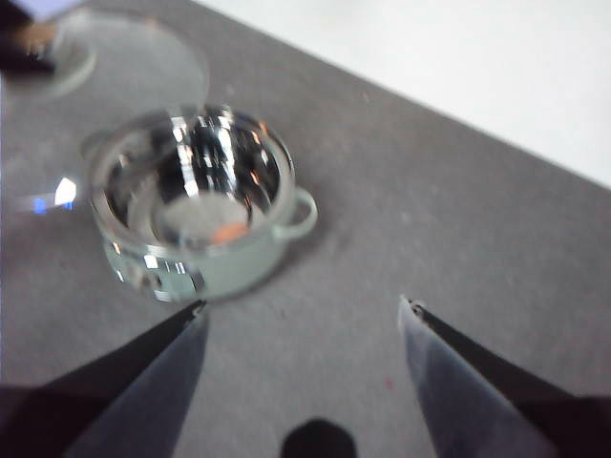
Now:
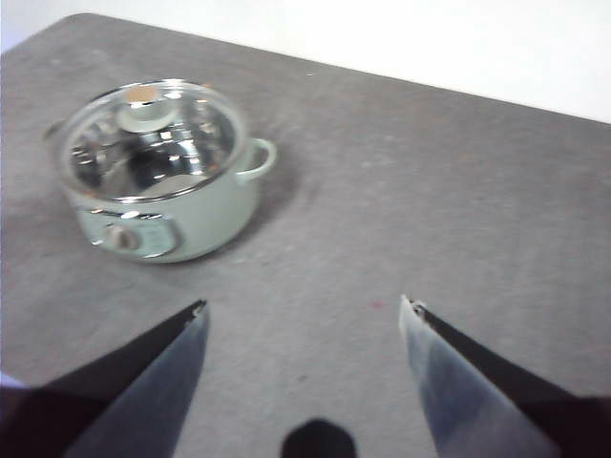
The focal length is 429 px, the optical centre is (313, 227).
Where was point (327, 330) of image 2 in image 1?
[334, 407]
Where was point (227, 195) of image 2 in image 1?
[257, 249]
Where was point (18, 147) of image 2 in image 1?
[52, 131]
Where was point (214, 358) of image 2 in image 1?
[215, 416]
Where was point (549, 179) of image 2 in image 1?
[596, 273]
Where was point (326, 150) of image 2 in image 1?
[366, 192]
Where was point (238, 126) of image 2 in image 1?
[284, 174]
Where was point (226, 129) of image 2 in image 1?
[268, 170]
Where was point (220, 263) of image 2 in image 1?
[237, 307]
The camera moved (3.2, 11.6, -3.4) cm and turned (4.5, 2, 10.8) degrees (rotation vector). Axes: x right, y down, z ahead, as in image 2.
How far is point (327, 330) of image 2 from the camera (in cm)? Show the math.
Same point in image 1: (334, 407)
Lens distortion: small
Without the rotation = (334, 407) rotated by (-4.5, -2, -10.8) degrees = (357, 441)
Parallax in y = 441 - 330 = 111 px
Pixels from centre = 441 - 227 = 214 px
Depth = (focal length * move down - pixels from centre * move ahead) / parallax = (429 * 11.6 - 214 * (-3.4)) / 111 = (4976.4 - (-727.6)) / 111 = 5704 / 111 = 51.4 cm
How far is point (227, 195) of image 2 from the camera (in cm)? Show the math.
Same point in image 1: (257, 249)
Lens distortion: small
Without the rotation = (257, 249) rotated by (-4.5, -2, -10.8) degrees = (250, 295)
Parallax in y = 295 - 195 = 100 px
Pixels from centre = 295 - 227 = 68 px
Depth = (focal length * move down - pixels from centre * move ahead) / parallax = (429 * 11.6 - 68 * (-3.4)) / 100 = (4976.4 - (-231.2)) / 100 = 5207.6 / 100 = 52.1 cm
